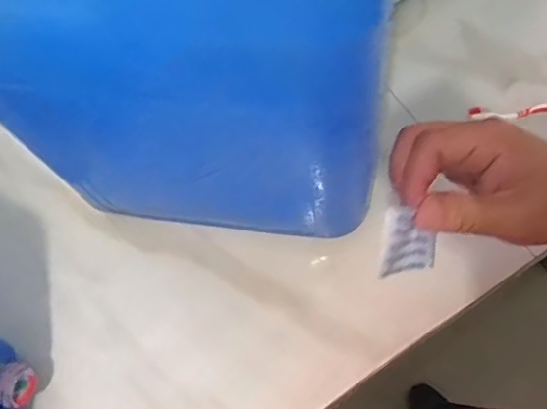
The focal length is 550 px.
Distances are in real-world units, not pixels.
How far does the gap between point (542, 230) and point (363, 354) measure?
0.925 ft

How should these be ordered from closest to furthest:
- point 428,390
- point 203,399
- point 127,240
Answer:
point 203,399, point 127,240, point 428,390

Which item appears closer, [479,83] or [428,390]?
[479,83]

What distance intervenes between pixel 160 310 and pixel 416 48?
44.0cm

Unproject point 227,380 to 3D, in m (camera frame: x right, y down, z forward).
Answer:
(-0.046, 0.180, 0.579)

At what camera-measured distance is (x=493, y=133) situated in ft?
1.035

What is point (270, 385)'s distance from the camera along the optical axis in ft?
1.872

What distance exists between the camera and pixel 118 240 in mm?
648

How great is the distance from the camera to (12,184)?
2.266ft

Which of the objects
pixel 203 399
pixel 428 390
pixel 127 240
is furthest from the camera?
pixel 428 390

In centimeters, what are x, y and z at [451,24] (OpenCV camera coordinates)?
(23.2, -23.6, 70.2)

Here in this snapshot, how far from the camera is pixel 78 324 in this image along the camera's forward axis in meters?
0.616

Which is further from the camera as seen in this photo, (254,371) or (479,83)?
(479,83)

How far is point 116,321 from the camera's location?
2.006 feet

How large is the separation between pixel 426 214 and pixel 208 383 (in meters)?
0.350

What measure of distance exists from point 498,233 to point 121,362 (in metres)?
0.424

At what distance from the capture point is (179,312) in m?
0.609

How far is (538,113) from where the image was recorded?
0.633 metres

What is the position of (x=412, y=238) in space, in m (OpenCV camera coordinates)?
(0.083, 0.021, 0.327)

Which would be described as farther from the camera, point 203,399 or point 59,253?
point 59,253

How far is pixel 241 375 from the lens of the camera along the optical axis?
580 mm

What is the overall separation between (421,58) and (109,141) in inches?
16.75

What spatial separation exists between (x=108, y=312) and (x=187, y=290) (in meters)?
0.086
